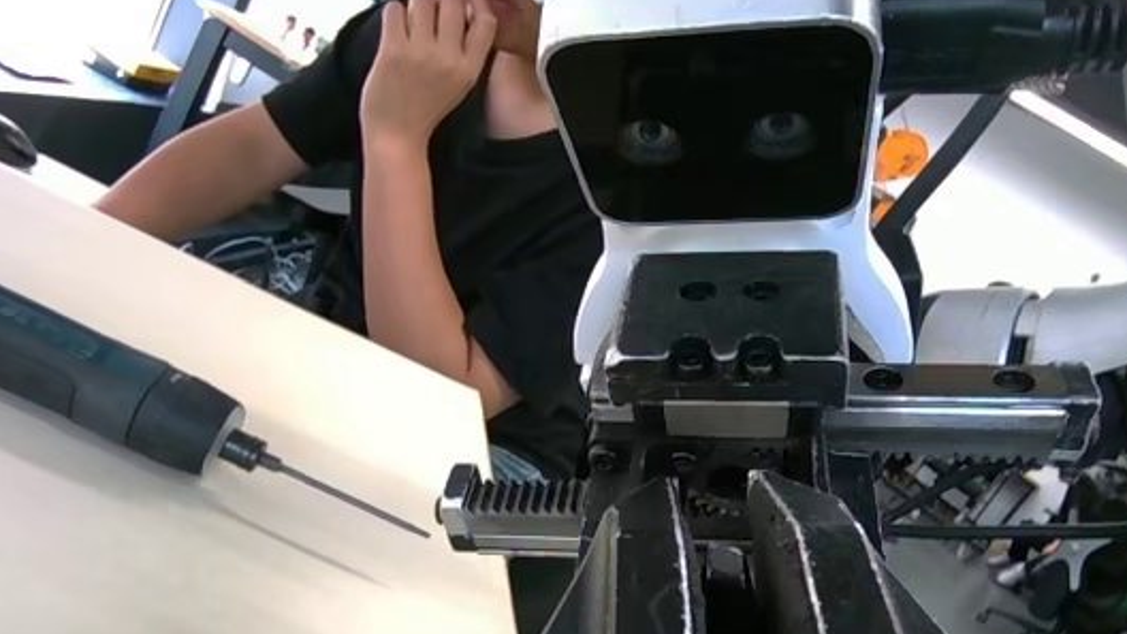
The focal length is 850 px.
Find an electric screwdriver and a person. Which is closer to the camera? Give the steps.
Electric screwdriver: at (92, 378), depth ≈ 32.3 cm
Person: at (423, 178), depth ≈ 79.7 cm
Depths: 32.3 < 79.7
Closer: electric screwdriver
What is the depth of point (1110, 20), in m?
0.110
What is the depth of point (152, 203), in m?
0.824
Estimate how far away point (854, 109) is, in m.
0.111
